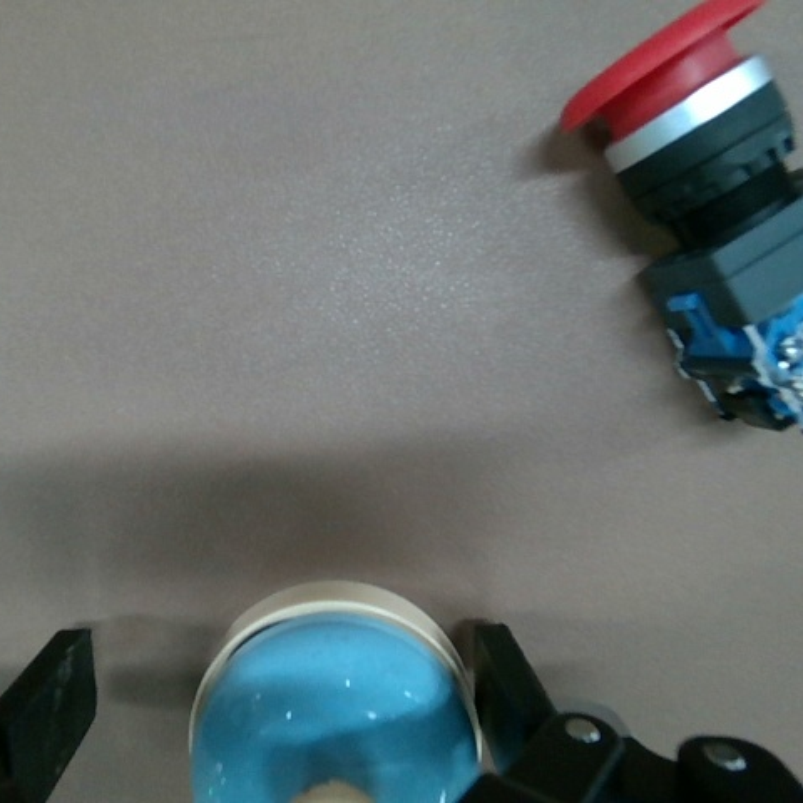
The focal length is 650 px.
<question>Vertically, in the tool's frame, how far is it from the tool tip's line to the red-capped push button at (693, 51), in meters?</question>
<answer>Up by 0.126 meters.</answer>
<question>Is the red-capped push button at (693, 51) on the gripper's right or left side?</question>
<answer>Right.</answer>
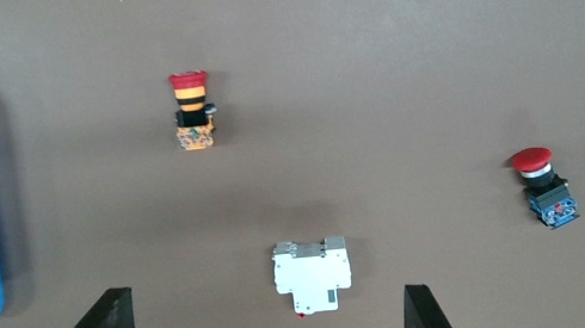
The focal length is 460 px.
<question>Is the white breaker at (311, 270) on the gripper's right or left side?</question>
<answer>Right.</answer>
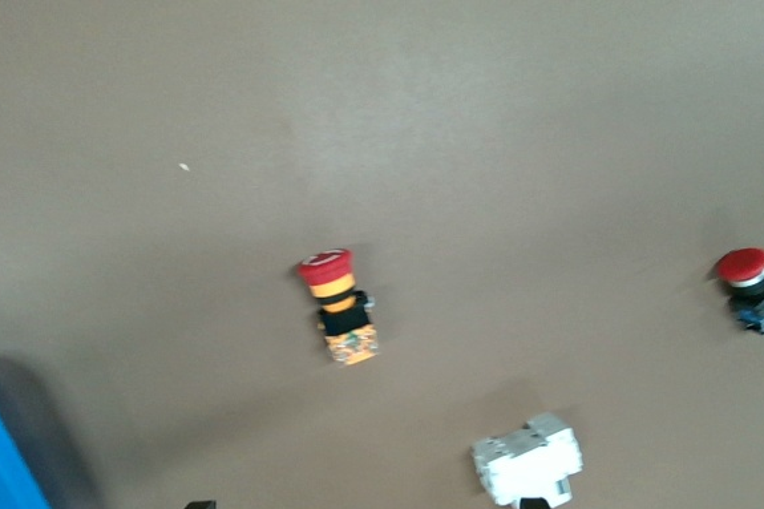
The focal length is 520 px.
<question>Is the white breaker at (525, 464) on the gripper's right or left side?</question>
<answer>Right.</answer>
